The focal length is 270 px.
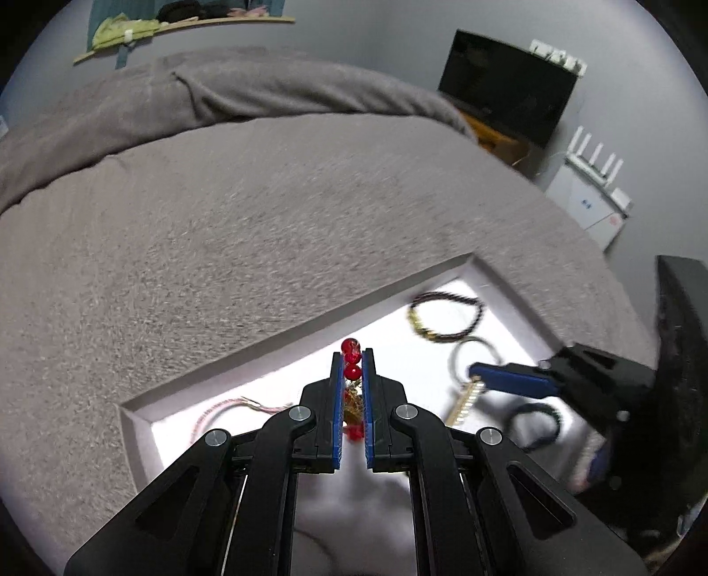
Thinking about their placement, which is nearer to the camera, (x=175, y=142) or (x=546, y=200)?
(x=175, y=142)

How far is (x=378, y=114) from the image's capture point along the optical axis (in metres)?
0.562

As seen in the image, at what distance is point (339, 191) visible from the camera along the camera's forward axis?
12.16 inches

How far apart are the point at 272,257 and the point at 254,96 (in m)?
0.423

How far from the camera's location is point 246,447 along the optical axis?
0.070 meters

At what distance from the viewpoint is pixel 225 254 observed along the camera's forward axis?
22.0 cm

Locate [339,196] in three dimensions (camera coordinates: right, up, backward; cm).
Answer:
(-1.7, 11.1, -30.2)

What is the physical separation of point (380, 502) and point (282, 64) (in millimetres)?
745

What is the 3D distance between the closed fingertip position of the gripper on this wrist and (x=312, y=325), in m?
0.040

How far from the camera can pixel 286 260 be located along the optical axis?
228 mm

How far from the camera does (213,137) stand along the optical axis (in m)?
0.366

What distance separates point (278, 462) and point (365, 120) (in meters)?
0.619

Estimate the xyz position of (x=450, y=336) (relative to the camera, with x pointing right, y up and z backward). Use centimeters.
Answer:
(7.5, -3.4, -20.0)

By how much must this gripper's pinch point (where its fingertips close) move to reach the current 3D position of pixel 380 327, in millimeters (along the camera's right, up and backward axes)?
(20, 9, -69)

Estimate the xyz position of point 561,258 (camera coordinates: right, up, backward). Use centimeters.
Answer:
(31.0, 5.2, -31.9)

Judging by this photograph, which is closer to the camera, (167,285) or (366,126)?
(167,285)

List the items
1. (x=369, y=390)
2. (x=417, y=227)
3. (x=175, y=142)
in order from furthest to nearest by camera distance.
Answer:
(x=175, y=142)
(x=417, y=227)
(x=369, y=390)

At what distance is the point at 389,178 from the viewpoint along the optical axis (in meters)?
0.354

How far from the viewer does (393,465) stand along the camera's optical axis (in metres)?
0.066

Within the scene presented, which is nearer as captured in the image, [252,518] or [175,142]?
[252,518]

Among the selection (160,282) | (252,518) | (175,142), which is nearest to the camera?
(252,518)

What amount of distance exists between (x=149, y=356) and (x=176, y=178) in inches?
9.87

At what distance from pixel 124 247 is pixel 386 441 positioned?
0.291 meters

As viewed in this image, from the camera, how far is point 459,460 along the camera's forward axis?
0.063m

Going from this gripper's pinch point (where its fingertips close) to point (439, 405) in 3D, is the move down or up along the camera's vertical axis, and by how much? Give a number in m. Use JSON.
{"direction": "down", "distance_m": 0.042}

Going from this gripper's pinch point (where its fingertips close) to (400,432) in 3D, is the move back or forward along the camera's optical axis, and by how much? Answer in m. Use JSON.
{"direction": "back", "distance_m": 0.057}

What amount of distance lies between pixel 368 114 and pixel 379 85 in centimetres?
9.6
